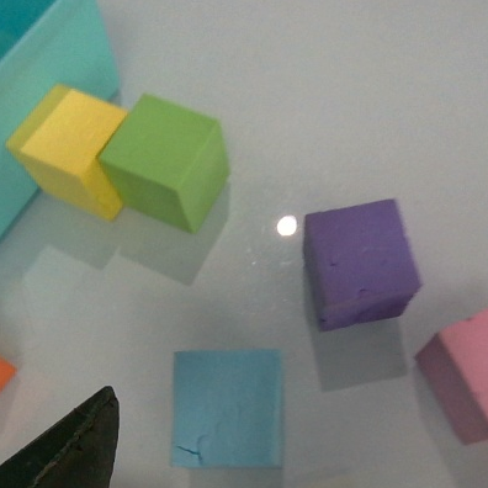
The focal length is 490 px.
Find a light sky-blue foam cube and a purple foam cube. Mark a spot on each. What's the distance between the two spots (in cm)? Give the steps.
Light sky-blue foam cube: at (227, 391), depth: about 26.0 cm
Purple foam cube: at (364, 280), depth: about 27.9 cm
Gap in the image plane: about 9.6 cm
Depth gap = 27.9 - 26.0 = 1.9 cm
Straight-line distance = sqrt(gap in the image plane^2 + depth gap^2) = sqrt(9.6^2 + 1.9^2) = 9.8 cm
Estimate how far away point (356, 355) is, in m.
0.327
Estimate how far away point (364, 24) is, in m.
0.433
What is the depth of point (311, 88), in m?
0.406
